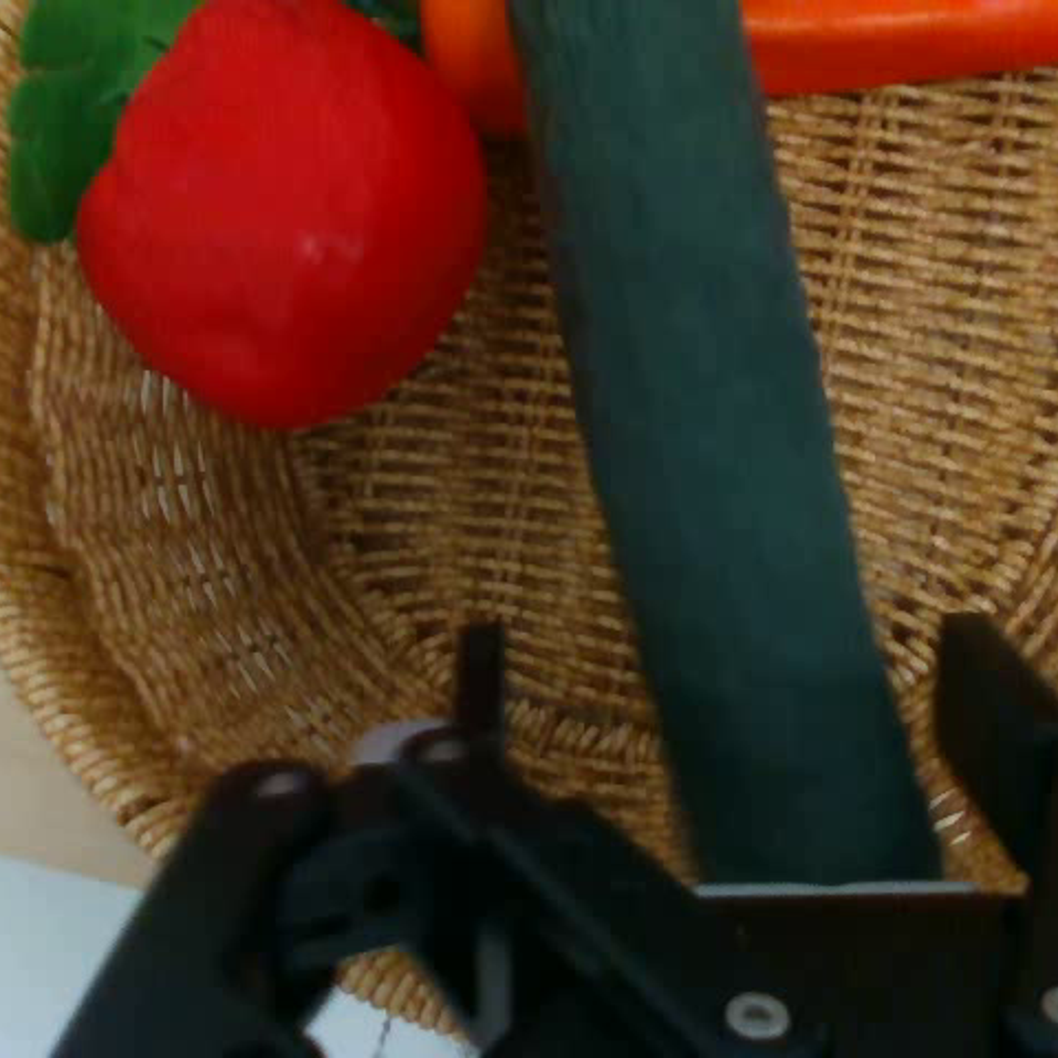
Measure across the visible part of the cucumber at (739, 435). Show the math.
True size ≈ 3.4 cm
Edge pixels: (592, 471), (828, 414)
Size in pixels = √((828 - 592)² + (471 - 414)²) = 243 px
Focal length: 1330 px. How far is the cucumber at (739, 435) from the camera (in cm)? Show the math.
Distance from the camera = focal length · true size / size in pixels = 1330 · 3.4 / 243 = 18.6 cm
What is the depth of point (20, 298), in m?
0.259
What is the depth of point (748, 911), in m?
0.121
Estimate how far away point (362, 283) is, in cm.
23.7
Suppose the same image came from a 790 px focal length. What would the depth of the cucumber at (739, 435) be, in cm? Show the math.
Distance from the camera = focal length · true size / size in pixels = 790 · 3.4 / 243 = 11.1 cm
